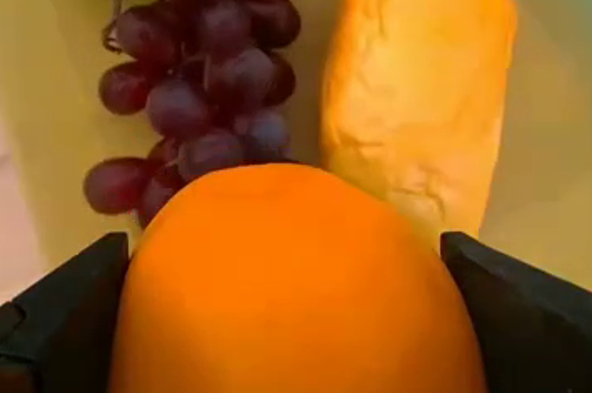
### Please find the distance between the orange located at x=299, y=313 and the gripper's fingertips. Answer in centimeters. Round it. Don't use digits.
Three centimetres.

